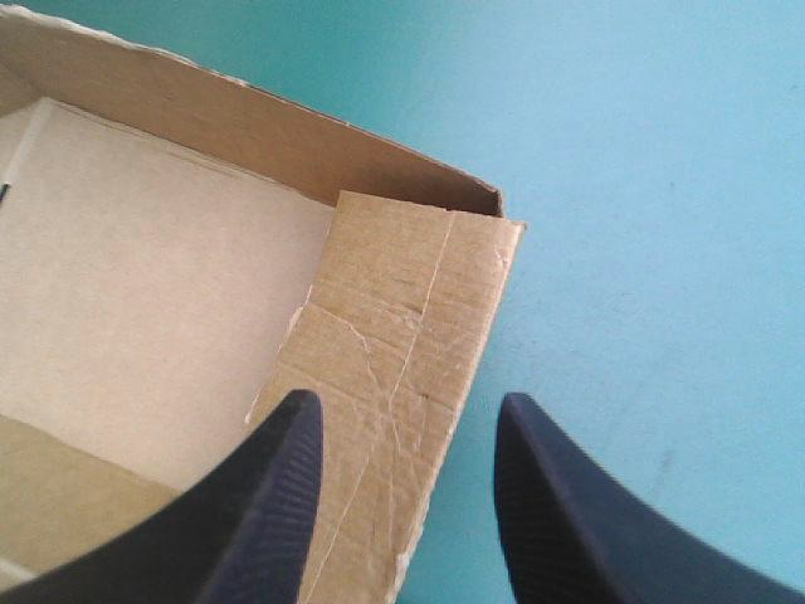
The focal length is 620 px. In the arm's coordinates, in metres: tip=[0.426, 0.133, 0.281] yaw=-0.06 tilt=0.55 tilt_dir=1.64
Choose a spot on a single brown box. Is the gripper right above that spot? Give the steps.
Single brown box: pixel (164, 302)
Where the gripper would land: (423, 414)
Offset right in the image ≈ -0.145 m
Offset up in the image ≈ 0.051 m
Image right, in the arm's axes = (cos(yaw), sin(yaw)) = (cos(-0.06), sin(-0.06)) = (0.998, -0.060)
Image up, in the arm's axes = (-sin(yaw), cos(yaw)) = (0.060, 0.998)
Move = offset right × image right + offset up × image up = -0.145 × (0.998, -0.060) + 0.051 × (0.060, 0.998) = (-0.142, 0.060) m
New position = tip + move = (0.426, 0.133) + (-0.142, 0.060) = (0.284, 0.193) m
Length of the move = √((-0.142)² + 0.060²) = 0.154 m
Lined up (within 0.02 m)? 0.154 ≥ 0.02, so no
